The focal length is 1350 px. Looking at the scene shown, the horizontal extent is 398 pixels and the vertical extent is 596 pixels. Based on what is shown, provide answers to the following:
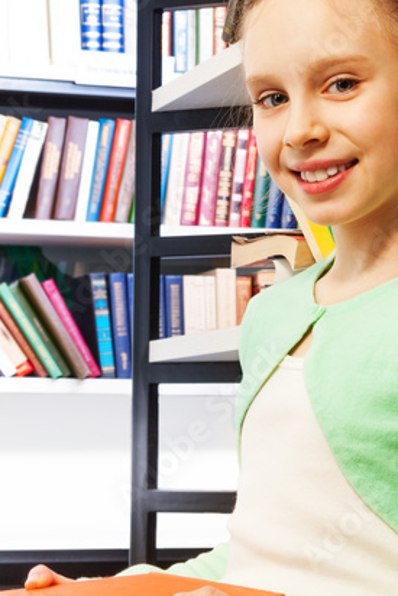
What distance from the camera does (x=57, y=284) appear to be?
9.88ft

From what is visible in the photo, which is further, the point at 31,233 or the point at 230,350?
the point at 31,233

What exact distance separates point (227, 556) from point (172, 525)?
2.11 m

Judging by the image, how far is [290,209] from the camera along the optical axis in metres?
2.12

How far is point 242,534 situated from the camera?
105cm

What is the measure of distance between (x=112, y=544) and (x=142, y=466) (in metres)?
0.86

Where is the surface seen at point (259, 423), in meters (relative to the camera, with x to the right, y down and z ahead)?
(0.05, 0.10, 1.08)

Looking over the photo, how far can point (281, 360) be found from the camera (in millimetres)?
1087

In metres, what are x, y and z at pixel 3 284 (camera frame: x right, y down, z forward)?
(-0.42, -0.03, 2.94)

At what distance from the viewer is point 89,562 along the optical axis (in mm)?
3010

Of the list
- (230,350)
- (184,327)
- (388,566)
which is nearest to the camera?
(388,566)

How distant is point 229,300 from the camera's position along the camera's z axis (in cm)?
281

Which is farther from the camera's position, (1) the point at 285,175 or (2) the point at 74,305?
(2) the point at 74,305

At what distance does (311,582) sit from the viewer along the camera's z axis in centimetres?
97

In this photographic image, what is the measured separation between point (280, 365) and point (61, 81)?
197 centimetres

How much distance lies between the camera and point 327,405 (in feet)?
3.27

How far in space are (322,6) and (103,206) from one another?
2000 mm

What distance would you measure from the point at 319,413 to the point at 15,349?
1.95 meters

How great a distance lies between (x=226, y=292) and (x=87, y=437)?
2.06 ft

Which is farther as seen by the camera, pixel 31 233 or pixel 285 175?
pixel 31 233

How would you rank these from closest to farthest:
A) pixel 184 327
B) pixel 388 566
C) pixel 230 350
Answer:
pixel 388 566 → pixel 230 350 → pixel 184 327

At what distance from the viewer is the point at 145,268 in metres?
2.40

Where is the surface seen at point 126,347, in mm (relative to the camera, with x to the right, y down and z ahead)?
(-157, 109, 2971)
